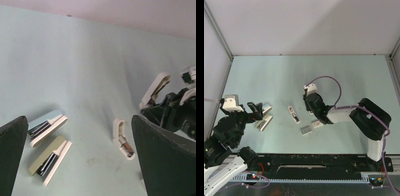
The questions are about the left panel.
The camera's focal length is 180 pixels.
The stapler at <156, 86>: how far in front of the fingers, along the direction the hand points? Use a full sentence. Looking down the gripper's axis, the fingertips are behind the stapler at <156, 86> by 204 millimeters.
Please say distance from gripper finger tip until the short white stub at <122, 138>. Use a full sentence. Distance from the claw tips to the short white stub at <122, 138> is estimated at 310 millimeters.
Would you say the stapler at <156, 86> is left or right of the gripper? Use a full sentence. Horizontally, the stapler at <156, 86> is offset from the gripper to the right.
